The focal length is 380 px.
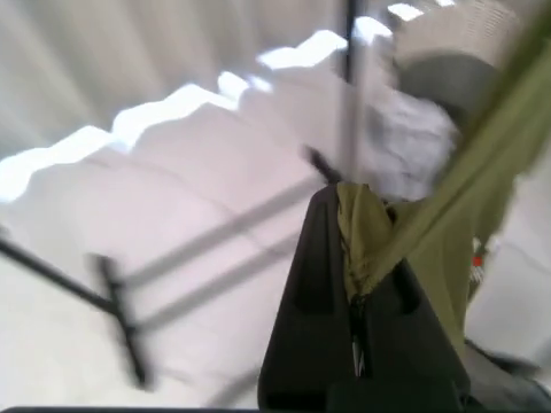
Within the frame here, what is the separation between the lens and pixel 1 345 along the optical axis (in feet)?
3.38

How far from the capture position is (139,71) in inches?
50.20

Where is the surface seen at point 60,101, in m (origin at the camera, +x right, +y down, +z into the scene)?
(-0.677, -0.333, 1.233)

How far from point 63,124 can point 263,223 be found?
2.505 ft

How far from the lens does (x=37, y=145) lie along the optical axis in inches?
51.74

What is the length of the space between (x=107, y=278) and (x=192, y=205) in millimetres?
315

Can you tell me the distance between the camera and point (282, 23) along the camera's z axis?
137.5 centimetres

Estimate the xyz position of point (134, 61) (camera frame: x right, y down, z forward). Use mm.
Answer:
(-450, -471, 1240)

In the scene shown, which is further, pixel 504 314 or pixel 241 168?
pixel 241 168

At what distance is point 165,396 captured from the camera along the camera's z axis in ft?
2.94

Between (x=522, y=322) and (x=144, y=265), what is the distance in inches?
40.76

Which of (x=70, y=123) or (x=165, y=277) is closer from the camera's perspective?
(x=165, y=277)

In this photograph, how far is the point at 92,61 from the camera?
3.883 feet

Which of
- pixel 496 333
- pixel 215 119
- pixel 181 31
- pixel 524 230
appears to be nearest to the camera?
pixel 496 333

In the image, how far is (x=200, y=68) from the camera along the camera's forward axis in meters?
1.35

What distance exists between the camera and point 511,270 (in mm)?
953

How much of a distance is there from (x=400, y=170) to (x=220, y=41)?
88.9 centimetres

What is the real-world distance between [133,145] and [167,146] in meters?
0.12

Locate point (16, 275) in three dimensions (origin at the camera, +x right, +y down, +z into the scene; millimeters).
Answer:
(-746, 202, 1136)

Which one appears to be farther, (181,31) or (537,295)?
(181,31)

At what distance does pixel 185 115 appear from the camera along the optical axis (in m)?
1.42

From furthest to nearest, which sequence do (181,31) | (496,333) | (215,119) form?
(215,119) > (181,31) > (496,333)

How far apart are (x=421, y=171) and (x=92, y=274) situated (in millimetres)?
945
